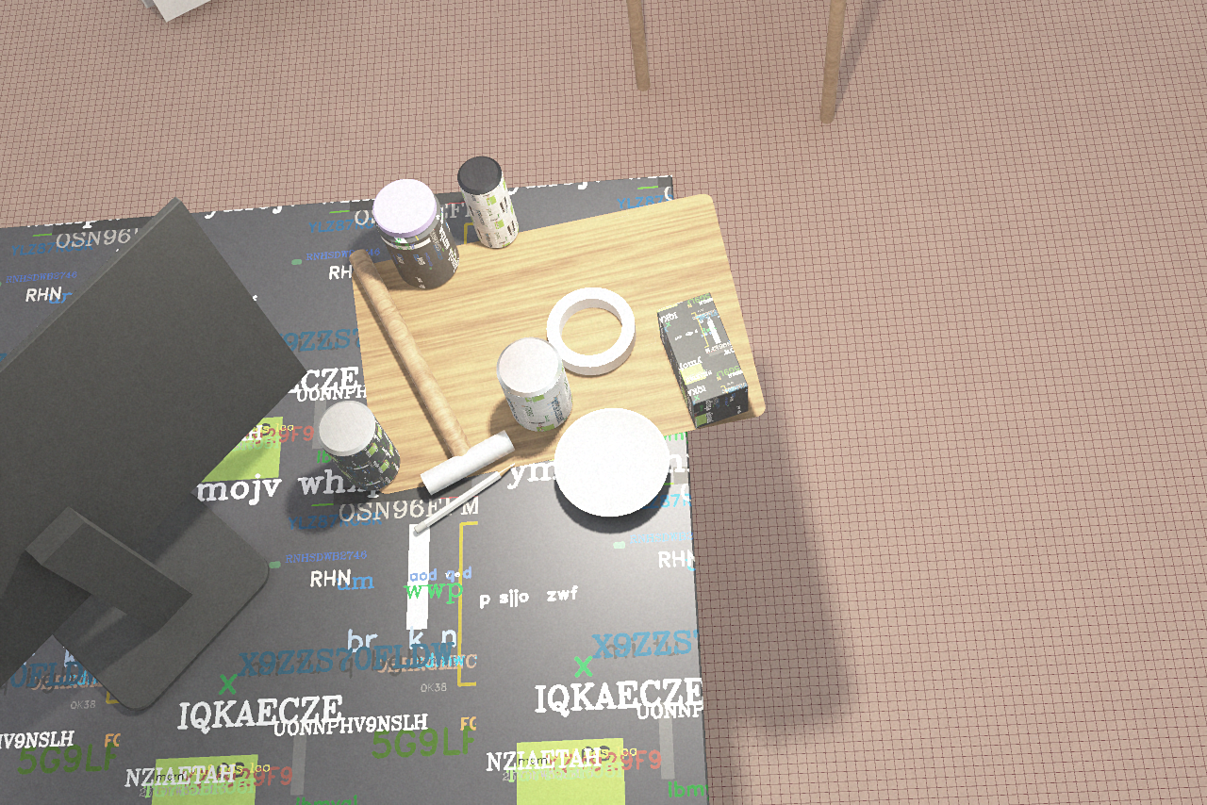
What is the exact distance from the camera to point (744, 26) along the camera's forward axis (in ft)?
8.945

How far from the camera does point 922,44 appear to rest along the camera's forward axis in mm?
2666

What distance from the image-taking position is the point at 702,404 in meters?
1.471

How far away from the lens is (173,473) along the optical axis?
1.372 meters

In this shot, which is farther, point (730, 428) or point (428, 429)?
point (730, 428)

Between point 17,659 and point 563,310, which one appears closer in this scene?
point 17,659

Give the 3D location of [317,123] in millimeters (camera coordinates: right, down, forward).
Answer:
(-596, -582, 2737)

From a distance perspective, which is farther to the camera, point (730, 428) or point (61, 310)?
point (730, 428)

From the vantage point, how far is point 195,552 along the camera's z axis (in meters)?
1.520

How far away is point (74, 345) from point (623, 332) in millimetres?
643

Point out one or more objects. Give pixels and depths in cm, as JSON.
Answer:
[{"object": "can", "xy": [358, 445], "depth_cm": 142.9}]

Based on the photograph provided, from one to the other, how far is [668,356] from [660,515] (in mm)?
196

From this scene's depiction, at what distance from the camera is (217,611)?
149.0cm

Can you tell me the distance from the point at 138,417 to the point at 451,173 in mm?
1473

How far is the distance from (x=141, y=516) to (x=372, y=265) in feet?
1.436

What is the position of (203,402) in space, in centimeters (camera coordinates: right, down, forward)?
(-40.8, 0.0, 134.0)

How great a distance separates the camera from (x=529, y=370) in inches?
57.40

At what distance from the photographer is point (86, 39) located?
2887 mm
